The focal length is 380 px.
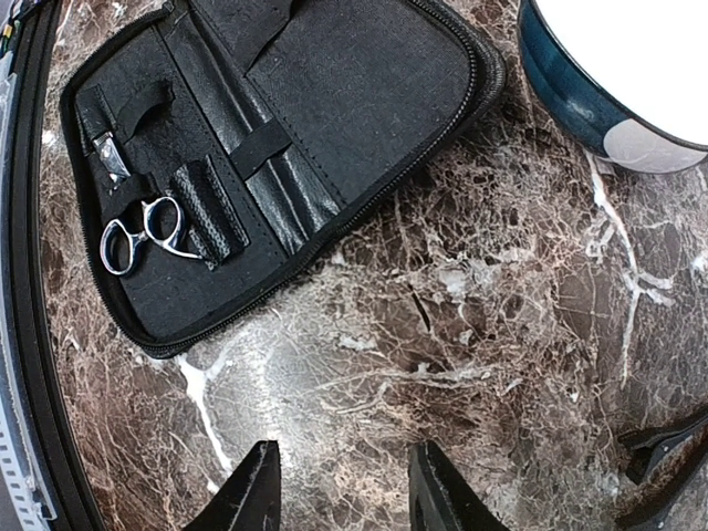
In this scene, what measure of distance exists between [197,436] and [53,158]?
220 millimetres

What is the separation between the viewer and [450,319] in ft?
0.51

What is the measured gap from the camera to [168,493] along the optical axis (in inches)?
6.64

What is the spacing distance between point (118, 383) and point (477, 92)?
223mm

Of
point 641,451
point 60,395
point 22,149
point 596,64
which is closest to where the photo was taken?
point 596,64

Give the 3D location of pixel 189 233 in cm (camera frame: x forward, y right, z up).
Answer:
(17.4, -7.5, 1.6)

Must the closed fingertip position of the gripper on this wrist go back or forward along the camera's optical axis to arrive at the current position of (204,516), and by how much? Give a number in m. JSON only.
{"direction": "back", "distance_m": 0.035}

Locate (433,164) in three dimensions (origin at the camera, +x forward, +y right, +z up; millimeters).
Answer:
(165, 40, 46)

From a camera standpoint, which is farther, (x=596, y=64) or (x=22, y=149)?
(x=22, y=149)

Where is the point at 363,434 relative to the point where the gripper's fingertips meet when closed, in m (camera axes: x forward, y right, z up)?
(0.063, 0.008, -0.022)

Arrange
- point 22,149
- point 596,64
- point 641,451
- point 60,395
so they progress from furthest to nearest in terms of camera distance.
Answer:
point 22,149 > point 60,395 > point 641,451 > point 596,64

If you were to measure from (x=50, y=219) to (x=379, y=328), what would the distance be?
0.23 m

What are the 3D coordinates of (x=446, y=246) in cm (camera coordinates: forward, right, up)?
(16.0, 4.4, 0.9)

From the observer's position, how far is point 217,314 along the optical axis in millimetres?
163

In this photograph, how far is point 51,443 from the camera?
0.19 m

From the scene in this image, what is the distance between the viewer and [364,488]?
0.501 feet

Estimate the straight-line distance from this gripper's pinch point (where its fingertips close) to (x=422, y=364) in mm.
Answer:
71

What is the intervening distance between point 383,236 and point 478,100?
2.83 inches

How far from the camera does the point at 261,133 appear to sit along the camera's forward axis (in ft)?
0.56

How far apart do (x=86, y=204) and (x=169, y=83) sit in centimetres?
8.5

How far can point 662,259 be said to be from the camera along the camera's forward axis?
0.14 metres

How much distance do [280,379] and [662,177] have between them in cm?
21.6

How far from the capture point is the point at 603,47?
94 millimetres

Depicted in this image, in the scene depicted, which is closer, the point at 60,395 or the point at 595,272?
the point at 595,272

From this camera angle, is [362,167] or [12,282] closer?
[362,167]

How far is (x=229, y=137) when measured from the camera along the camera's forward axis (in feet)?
0.58

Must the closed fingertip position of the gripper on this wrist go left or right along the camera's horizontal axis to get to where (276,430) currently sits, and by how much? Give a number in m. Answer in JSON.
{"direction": "left", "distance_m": 0.032}
